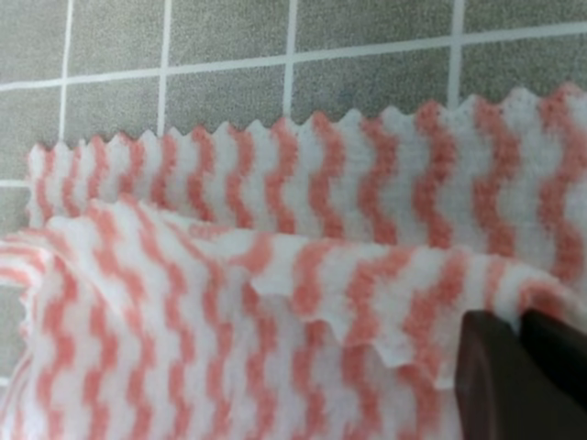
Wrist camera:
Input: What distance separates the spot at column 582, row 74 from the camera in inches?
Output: 5.0
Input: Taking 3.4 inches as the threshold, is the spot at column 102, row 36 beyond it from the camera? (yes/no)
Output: Yes
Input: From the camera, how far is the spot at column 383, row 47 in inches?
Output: 5.9
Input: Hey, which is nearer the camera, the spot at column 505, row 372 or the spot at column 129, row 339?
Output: spot at column 505, row 372
